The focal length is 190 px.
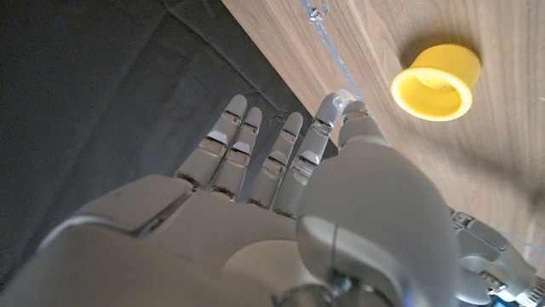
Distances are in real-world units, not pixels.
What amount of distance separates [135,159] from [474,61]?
66.8 cm

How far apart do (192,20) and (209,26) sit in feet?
0.133

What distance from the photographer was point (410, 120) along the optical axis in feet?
1.189

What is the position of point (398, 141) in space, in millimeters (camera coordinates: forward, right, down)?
(446, 290, -41)

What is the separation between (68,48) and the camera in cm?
40.1

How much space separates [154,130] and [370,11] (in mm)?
525

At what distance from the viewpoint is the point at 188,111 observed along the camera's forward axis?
522mm

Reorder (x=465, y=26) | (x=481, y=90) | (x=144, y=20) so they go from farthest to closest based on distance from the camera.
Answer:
(x=144, y=20) > (x=481, y=90) > (x=465, y=26)

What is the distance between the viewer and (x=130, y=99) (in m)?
0.465

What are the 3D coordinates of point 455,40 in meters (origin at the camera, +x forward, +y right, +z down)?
(0.211, 0.200, -0.123)

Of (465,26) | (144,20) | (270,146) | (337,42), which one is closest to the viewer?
(465,26)

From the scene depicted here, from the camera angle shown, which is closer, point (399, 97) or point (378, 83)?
point (399, 97)

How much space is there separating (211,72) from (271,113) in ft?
0.675

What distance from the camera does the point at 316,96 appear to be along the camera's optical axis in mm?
544

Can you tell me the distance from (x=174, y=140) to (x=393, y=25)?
53.1cm

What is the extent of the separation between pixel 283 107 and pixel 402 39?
407mm

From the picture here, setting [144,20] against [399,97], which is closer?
[399,97]

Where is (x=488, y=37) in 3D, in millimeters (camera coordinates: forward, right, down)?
(190, 214, -114)

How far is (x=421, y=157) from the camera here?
1.427 ft

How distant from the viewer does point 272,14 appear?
384mm

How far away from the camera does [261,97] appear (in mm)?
591

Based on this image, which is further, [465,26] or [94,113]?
[94,113]

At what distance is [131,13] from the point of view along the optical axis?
0.424 metres
